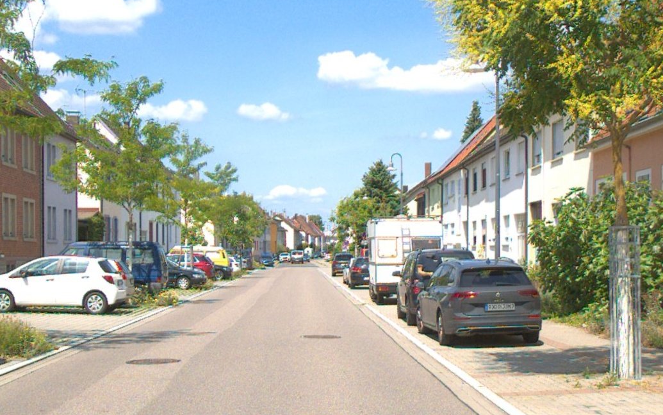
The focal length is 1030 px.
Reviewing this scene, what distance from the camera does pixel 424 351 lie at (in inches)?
706

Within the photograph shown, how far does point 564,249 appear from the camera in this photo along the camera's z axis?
2298cm

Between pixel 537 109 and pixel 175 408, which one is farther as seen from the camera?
pixel 537 109

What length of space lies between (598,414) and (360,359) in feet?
20.9

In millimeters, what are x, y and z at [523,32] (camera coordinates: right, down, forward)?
(2135, -1853, 11653)

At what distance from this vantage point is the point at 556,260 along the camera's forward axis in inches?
932

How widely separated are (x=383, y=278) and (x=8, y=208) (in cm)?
1810

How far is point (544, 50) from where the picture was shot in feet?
38.2

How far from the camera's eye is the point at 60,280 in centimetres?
2747

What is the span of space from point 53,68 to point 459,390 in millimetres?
9191

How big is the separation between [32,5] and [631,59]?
30.5 ft

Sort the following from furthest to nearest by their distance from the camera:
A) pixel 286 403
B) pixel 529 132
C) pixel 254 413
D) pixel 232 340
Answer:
pixel 232 340 > pixel 529 132 > pixel 286 403 > pixel 254 413

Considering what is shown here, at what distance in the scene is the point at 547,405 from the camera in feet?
36.4

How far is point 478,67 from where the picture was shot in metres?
11.9

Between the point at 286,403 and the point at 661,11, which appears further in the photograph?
the point at 661,11

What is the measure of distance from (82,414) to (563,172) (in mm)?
29090

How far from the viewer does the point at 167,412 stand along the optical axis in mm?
10352

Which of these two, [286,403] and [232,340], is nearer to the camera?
[286,403]

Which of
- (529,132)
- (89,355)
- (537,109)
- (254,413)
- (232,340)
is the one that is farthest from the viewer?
(232,340)

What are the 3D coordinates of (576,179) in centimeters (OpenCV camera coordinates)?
(822, -89, 3504)

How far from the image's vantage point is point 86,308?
2737cm

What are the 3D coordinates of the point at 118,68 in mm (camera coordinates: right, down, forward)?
(-3732, -2314, 18095)

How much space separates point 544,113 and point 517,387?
3.17 metres
